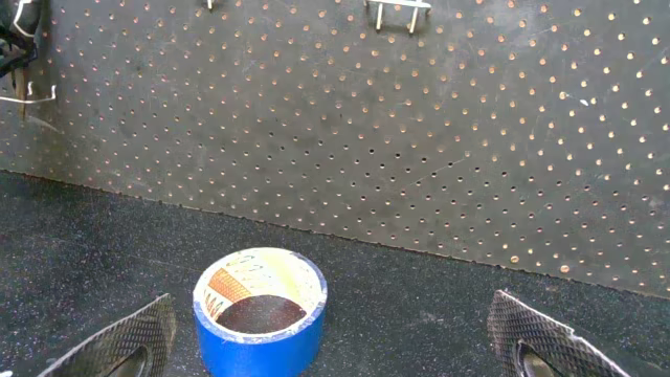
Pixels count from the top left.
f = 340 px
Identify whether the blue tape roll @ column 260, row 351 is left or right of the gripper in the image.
Left.
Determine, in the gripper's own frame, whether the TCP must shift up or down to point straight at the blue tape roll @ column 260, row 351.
Down.
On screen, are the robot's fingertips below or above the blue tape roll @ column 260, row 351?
Above.
